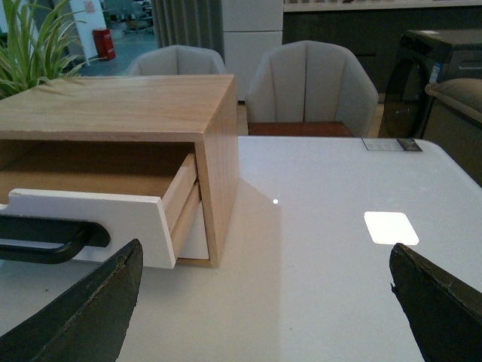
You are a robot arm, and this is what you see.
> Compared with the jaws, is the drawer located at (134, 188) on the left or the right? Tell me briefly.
Looks like left.
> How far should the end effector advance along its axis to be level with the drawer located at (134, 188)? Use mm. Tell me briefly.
About 261 mm along the axis.
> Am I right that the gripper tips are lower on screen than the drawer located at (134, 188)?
Yes.
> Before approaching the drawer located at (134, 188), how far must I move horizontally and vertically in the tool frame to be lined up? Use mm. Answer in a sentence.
Move 149 mm to the left and 131 mm down.
